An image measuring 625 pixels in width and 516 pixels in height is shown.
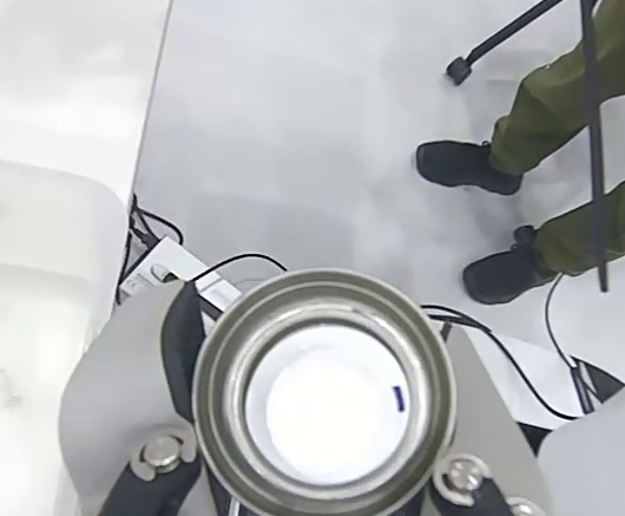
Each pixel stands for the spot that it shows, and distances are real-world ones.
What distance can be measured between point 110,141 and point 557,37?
1679 mm

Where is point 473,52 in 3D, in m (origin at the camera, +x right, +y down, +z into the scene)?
(0.398, -0.503, 1.452)

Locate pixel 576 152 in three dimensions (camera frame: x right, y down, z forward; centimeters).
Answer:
(71.1, -28.4, 153.9)

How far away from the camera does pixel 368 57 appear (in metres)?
1.45

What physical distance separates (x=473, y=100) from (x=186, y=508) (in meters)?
1.53

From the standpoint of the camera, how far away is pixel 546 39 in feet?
5.51

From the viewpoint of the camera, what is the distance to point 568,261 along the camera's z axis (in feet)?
3.82

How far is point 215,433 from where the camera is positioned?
0.10 m

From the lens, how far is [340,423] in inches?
4.00

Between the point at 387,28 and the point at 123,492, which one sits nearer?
the point at 123,492

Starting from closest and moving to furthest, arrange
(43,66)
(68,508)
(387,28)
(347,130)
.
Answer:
(68,508) < (43,66) < (347,130) < (387,28)

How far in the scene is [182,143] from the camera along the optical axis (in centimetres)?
120.9

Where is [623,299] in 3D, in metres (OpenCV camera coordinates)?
(0.787, 0.099, 1.387)

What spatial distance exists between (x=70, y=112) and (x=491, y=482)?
34.7 centimetres

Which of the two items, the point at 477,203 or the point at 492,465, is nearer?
the point at 492,465

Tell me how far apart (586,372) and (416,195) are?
1.956 ft

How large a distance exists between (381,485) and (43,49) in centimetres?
36.7

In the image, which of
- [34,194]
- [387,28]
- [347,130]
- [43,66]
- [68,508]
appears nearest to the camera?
[34,194]

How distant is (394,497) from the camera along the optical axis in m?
0.10

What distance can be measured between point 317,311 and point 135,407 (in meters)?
0.04

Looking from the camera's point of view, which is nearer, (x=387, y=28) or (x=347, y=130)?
(x=347, y=130)

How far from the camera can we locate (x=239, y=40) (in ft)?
4.44

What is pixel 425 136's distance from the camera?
140.2 cm
